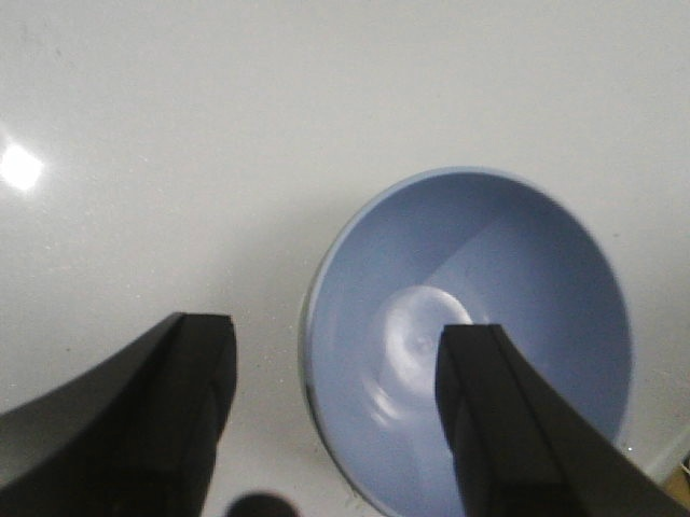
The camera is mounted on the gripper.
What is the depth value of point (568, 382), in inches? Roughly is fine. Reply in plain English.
From the lens, point (568, 382) is about 9 inches away.
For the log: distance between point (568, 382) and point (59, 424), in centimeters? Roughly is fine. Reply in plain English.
Going straight from point (568, 382) to point (59, 424) covers 20 centimeters.
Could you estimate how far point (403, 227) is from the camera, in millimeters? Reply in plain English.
Seen from the camera, point (403, 227) lies at a depth of 221 millimeters.
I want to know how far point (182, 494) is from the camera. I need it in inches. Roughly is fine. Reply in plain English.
Looking through the camera, point (182, 494) is about 3 inches away.
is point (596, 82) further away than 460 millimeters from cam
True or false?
False.
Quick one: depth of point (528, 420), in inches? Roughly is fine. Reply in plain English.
From the viewpoint of this photo, point (528, 420) is 3 inches away.
